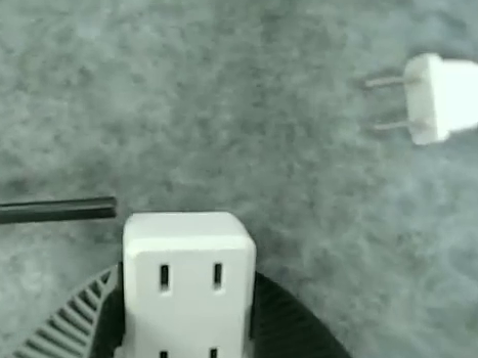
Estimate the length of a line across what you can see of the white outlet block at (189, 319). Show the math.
Real span ≈ 2.8 cm
Opposite edges: (125, 319), (249, 319)
Span in pixels = 249 − 125 = 124 px
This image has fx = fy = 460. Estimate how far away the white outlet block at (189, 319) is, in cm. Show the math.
Depth = focal length × real span ÷ span in pixels = 460 × 2.8 ÷ 124 = 10.4 cm
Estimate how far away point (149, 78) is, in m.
0.125
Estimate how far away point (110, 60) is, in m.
0.123
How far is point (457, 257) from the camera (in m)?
0.142
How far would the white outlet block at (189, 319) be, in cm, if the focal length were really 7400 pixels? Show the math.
Depth = focal length × real span ÷ span in pixels = 7400 × 2.8 ÷ 124 = 167.1 cm
